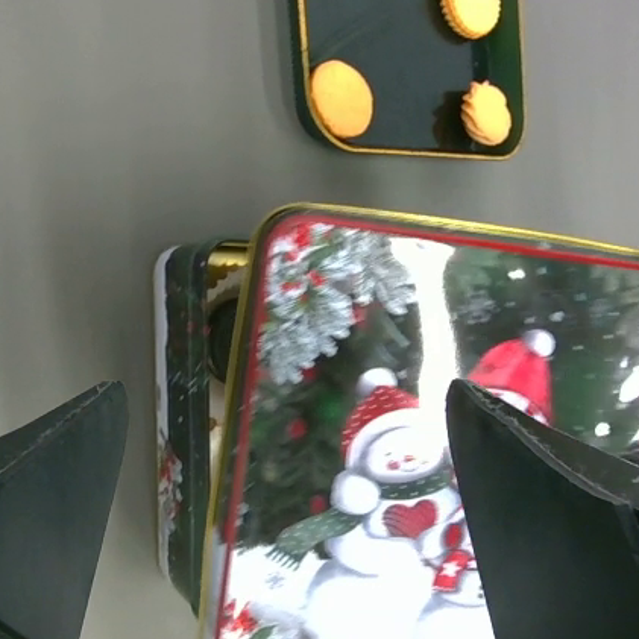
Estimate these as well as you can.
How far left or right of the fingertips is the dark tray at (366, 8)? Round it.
Right by 5 centimeters

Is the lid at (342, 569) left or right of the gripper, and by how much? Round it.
Right by 2 centimeters

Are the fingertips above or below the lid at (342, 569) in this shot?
Above

